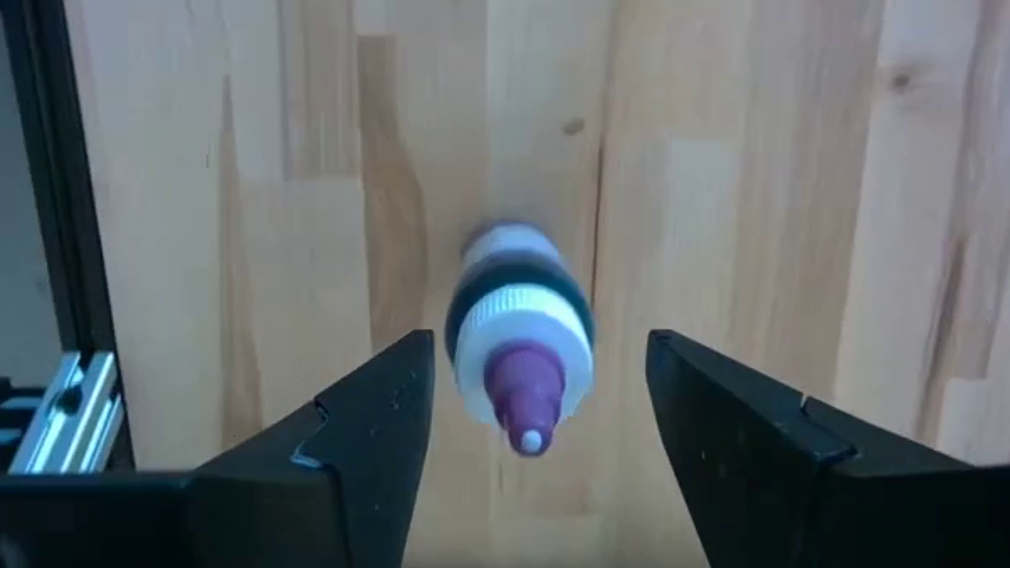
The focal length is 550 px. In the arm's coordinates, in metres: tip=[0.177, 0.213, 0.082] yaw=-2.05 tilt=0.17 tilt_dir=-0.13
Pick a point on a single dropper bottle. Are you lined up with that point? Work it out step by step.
Single dropper bottle: pixel (518, 330)
Going straight down, the gripper lands at: (555, 351)
Error right in the picture ≈ -0.008 m
Error up in the picture ≈ 0.004 m
Picture right, in the arm's axes = (cos(yaw), sin(yaw)) = (cos(-2.05), sin(-2.05)) = (-0.461, -0.887)
Picture up, in the arm's axes = (-sin(yaw), cos(yaw)) = (0.887, -0.461)
Move = error right × picture right + error up × picture up = -0.008 × (-0.461, -0.887) + 0.004 × (0.887, -0.461) = (0.007, 0.005) m
New position = tip + move = (0.177, 0.213) + (0.007, 0.005) = (0.184, 0.218) m
Length of the move = √(0.007² + 0.005²) = 0.009 m
Lined up (within 0.02 m)? 0.009 < 0.02, so yes
